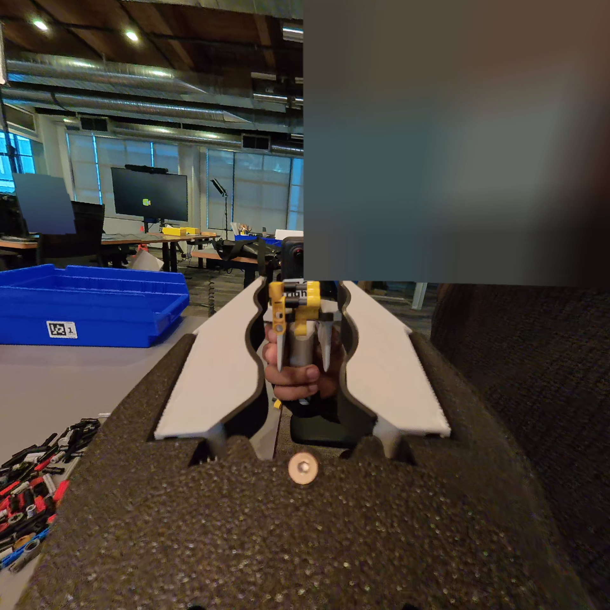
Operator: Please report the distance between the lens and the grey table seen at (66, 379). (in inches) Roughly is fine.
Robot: 14 in
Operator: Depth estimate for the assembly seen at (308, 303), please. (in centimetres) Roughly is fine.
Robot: 16 cm
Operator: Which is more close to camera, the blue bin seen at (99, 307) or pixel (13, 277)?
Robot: The blue bin seen at (99, 307)
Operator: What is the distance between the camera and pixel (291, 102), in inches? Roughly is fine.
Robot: 154 in
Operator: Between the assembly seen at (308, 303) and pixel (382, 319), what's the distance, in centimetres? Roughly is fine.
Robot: 6 cm
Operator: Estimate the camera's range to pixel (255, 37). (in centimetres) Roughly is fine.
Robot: 316 cm
